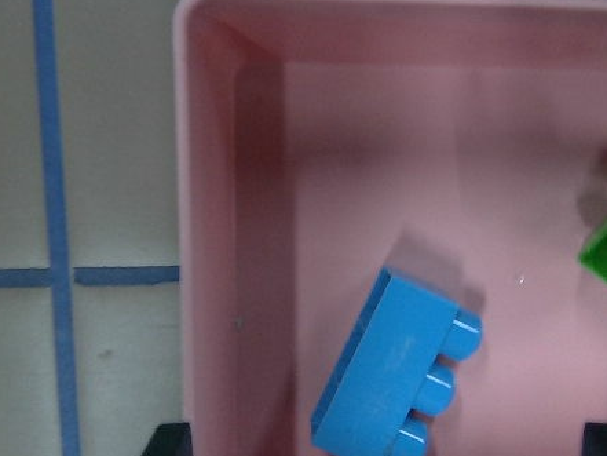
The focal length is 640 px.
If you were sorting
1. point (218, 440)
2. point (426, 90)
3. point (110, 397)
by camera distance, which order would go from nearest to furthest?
point (218, 440), point (426, 90), point (110, 397)

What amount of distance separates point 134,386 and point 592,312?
0.25 m

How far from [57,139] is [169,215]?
0.07 m

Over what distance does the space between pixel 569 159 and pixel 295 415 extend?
0.20 meters

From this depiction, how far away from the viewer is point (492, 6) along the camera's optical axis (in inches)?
8.96

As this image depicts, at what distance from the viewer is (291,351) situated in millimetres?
346

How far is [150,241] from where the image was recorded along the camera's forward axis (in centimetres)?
34.1

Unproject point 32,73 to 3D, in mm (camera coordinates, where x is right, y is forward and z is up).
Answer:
(-138, 331, 79)

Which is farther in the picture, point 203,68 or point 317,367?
point 317,367

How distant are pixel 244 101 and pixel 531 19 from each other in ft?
0.49

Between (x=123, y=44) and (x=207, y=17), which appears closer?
(x=207, y=17)

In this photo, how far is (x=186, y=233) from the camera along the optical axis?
0.775ft

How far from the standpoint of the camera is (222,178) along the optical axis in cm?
30.2

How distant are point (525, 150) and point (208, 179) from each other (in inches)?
6.78

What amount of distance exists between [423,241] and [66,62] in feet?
0.68

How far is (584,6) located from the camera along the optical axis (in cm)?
22.6

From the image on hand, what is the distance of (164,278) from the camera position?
343 mm

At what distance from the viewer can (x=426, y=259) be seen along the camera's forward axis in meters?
0.34

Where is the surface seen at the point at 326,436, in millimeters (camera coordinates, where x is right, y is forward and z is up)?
(12, 316, -101)

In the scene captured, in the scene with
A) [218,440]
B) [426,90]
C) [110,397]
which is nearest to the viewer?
[218,440]

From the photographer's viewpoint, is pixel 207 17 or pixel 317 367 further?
pixel 317 367

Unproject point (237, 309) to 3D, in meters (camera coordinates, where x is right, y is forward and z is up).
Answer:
(-0.035, 0.342, -0.043)

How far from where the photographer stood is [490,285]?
1.123 feet
